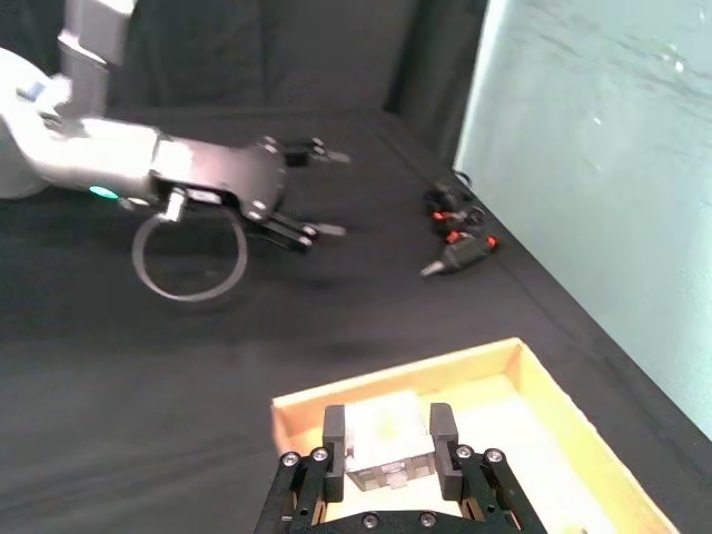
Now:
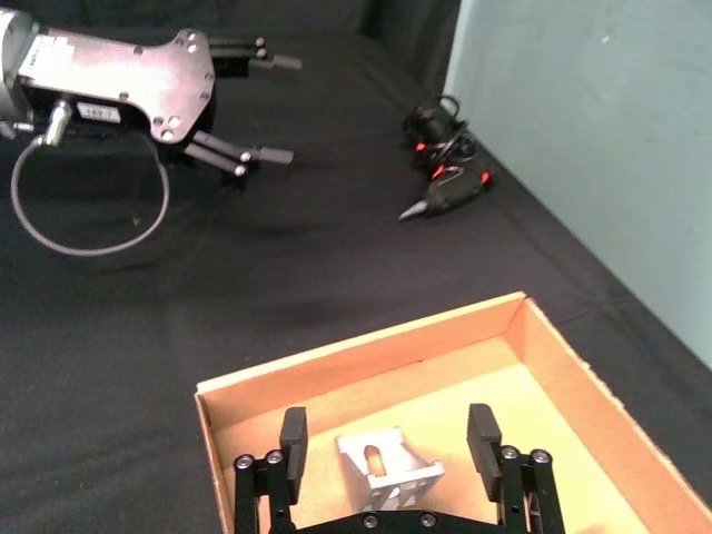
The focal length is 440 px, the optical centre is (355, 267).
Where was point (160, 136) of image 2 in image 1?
[248, 214]
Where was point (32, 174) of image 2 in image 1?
[129, 233]
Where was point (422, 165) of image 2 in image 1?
[439, 230]
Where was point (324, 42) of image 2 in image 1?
[355, 120]
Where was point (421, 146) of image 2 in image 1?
[438, 215]
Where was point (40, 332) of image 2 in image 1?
[146, 358]
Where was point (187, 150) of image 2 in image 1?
[269, 225]
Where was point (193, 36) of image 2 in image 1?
[271, 140]
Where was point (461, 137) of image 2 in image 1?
[472, 208]
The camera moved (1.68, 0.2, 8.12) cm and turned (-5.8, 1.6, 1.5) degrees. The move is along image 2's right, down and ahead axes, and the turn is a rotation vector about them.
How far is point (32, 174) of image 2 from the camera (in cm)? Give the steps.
Same point in image 1: (129, 233)
Lens distortion: small
With the camera's turn undone = (129, 233) rotated by (5.8, -1.6, -1.5) degrees = (109, 193)
Shift in x = 109 - 32 = 77 px
Pixels from centre = 109 - 355 = -246 px
Depth = (focal length * move right - pixels from centre * move ahead) / shift = (440 * 1.68 - (-246) * 8.12) / 77 = (739.2 - (-1997.52)) / 77 = 2736.72 / 77 = 35.5 cm
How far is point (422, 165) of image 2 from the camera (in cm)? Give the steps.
Same point in image 1: (439, 230)
Lens distortion: small
With the camera's turn undone = (439, 230) rotated by (5.8, -1.6, -1.5) degrees = (426, 183)
Shift in y = 183 - 165 = 18 px
Pixels from centre = 183 - 267 = -84 px
Depth = (focal length * move down - pixels from centre * move ahead) / shift = (440 * 0.2 - (-84) * 8.12) / 18 = (88 - (-682.08)) / 18 = 770.08 / 18 = 42.8 cm
